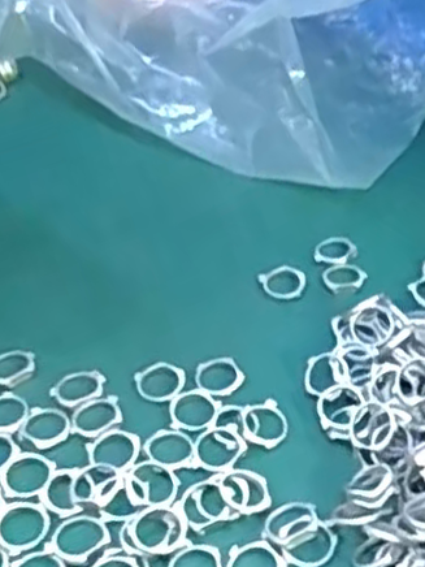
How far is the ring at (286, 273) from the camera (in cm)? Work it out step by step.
Edge pixels: (257, 280), (306, 280)
Actual span ≈ 2.5 cm
Span in the image = 306 - 257 = 49 px
Focal length ≈ 870 px
Depth = focal length * actual span / span in the image = 870 * 2.5 / 49 = 44.4 cm
